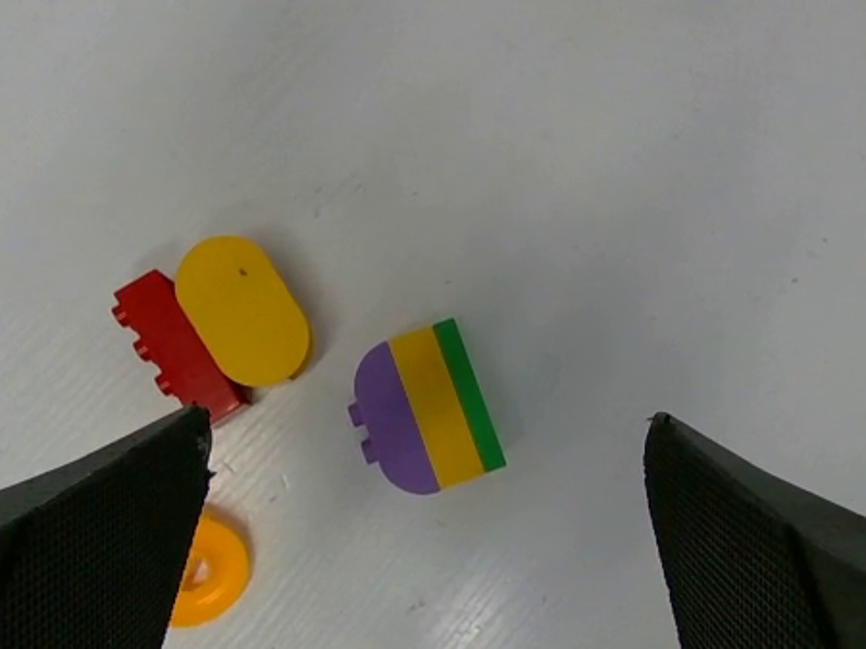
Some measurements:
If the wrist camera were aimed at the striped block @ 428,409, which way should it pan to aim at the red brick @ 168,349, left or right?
Left
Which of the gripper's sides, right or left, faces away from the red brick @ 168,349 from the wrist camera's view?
Right
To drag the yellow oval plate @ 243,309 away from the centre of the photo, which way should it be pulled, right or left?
Left
